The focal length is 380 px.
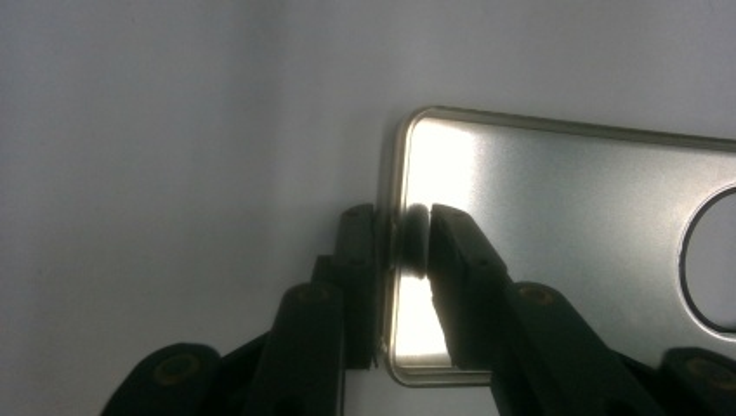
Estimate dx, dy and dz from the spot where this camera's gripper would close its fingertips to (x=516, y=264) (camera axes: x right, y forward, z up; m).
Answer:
(0.039, 0.008, -0.011)

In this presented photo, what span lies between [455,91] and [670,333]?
0.12 m

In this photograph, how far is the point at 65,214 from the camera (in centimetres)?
9.7

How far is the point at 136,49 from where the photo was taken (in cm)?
9.7

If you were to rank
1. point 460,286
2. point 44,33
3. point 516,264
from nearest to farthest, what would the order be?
1. point 460,286
2. point 44,33
3. point 516,264

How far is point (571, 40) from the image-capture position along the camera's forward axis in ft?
0.39

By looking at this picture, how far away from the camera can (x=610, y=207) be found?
0.12 meters

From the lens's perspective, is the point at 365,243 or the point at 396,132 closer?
the point at 365,243

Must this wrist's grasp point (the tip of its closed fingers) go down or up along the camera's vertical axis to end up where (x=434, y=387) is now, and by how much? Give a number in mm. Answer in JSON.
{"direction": "down", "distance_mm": 50}

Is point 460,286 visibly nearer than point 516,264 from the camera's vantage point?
Yes

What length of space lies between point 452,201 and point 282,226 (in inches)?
2.00

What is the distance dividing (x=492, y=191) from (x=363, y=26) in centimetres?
6.2

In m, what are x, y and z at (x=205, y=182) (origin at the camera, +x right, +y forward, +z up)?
(-0.044, 0.102, 0.007)

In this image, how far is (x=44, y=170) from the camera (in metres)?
0.10

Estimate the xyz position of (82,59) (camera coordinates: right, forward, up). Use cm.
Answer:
(-7.2, 9.5, 3.8)

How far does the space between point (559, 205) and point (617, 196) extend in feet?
0.07

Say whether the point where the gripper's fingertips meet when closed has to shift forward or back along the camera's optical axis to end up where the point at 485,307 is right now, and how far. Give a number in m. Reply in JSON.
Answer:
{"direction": "back", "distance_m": 0.046}

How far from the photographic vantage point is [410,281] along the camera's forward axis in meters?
0.11

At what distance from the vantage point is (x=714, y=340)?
137 mm

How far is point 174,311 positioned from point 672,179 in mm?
164

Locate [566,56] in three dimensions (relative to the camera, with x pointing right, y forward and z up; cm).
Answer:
(6.3, 11.8, 4.8)

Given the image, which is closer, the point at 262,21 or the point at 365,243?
the point at 365,243

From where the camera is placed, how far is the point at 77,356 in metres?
0.10

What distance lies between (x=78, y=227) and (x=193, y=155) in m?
0.04

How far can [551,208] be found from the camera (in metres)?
0.12

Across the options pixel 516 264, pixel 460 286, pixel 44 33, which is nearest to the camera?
pixel 460 286

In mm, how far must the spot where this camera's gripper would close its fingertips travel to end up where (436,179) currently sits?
19
